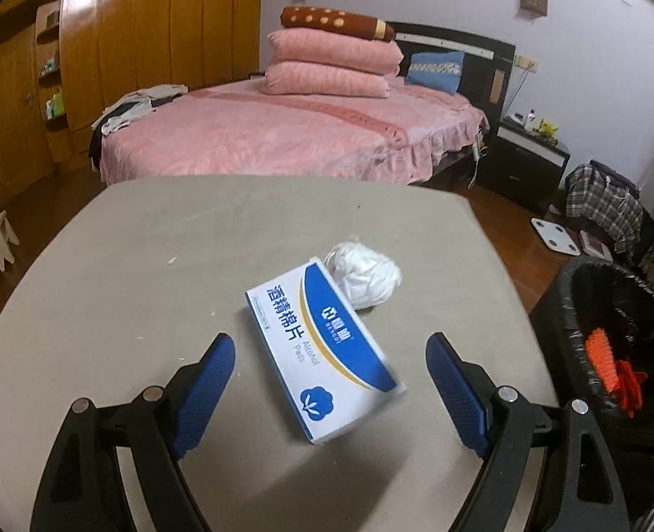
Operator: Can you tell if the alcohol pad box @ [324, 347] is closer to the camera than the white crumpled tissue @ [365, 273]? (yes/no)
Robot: Yes
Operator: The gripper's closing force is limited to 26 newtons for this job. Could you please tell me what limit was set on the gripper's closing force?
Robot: The gripper's closing force is limited to 26 newtons.
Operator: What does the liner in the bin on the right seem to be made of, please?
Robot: Thin plastic
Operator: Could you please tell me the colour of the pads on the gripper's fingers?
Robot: Dark blue
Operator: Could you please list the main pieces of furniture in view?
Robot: A table, bed, nightstand and wooden cabinet
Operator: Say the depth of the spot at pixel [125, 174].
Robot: Approx. 25.7 in
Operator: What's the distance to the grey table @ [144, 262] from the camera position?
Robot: Approx. 9.3 in
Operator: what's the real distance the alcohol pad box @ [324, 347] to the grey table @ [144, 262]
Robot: Approx. 8.0 in
